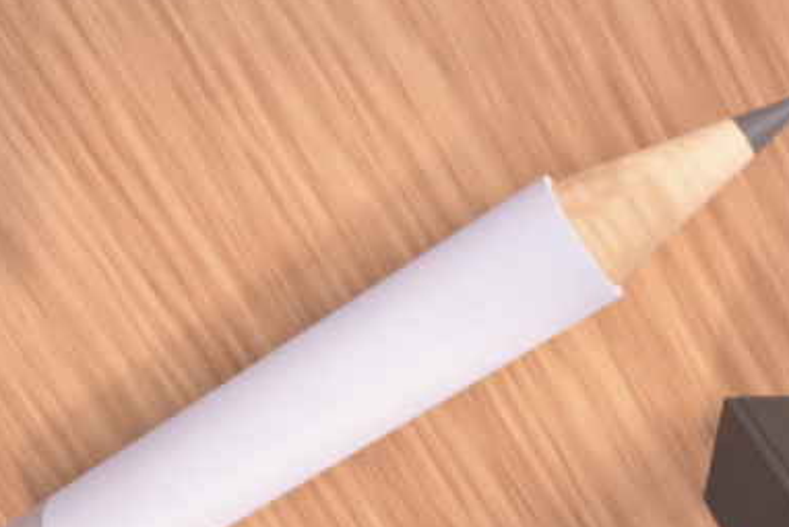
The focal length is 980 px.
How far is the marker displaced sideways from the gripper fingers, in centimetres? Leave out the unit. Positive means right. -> 0.5
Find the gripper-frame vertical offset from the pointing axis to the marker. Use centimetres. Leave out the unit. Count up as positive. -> 1.3
